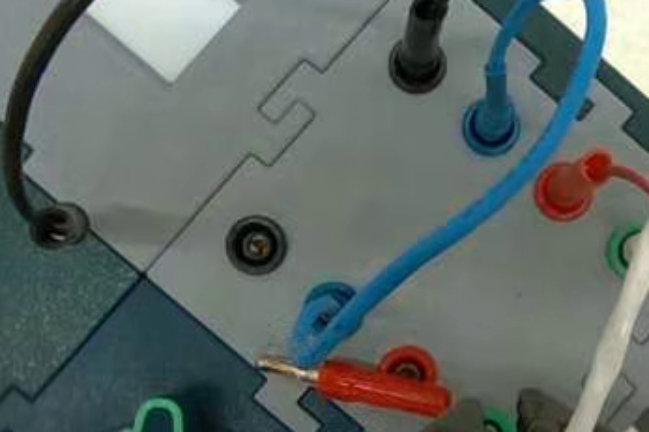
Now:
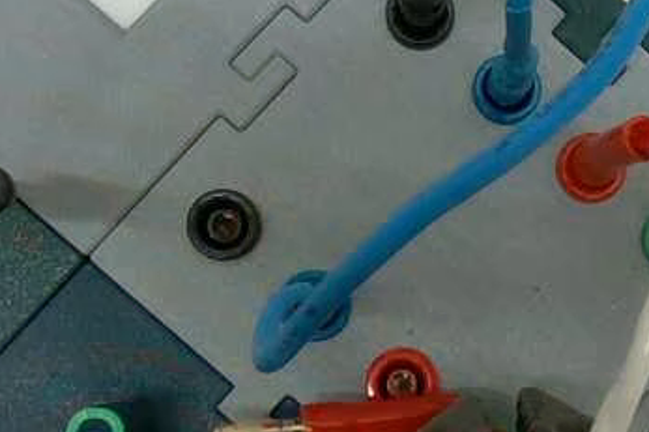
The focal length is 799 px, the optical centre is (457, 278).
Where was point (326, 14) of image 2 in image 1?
[338, 66]
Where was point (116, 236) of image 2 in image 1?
[167, 256]
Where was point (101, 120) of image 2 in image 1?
[153, 160]
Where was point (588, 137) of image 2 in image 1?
[561, 166]
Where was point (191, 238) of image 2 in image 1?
[230, 256]
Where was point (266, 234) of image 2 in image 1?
[291, 252]
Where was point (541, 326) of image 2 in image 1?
[523, 326]
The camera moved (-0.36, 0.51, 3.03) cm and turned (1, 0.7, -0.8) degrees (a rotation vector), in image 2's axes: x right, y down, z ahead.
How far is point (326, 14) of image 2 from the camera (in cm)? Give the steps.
Same point in image 1: (338, 66)
Lens distortion: small
With the camera's turn undone = (338, 66) rotated by (-1, -0.7, 0.8) degrees = (331, 79)
Shift in y = 79 − 14 = 65 px
Pixels from centre = 79 − 278 = -199 px
Depth = (focal length × move down − pixels from centre × move ahead) ÷ shift = (799 × 0.51 − (-199) × 3.03) ÷ 65 = (407.49 − (-602.97)) ÷ 65 = 1010.46 ÷ 65 = 15.5 cm
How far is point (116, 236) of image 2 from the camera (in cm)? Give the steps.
Same point in image 1: (167, 256)
Lens distortion: small
With the camera's turn undone = (167, 256) rotated by (-1, -0.7, 0.8) degrees = (156, 266)
Shift in x = 156 − 116 = 40 px
Pixels from centre = 156 − 457 = -301 px
Depth = (focal length × move right − pixels from centre × move ahead) ÷ shift = (799 × (-0.36) − (-301) × 3.03) ÷ 40 = (-287.64 − (-912.03)) ÷ 40 = 624.39 ÷ 40 = 15.6 cm
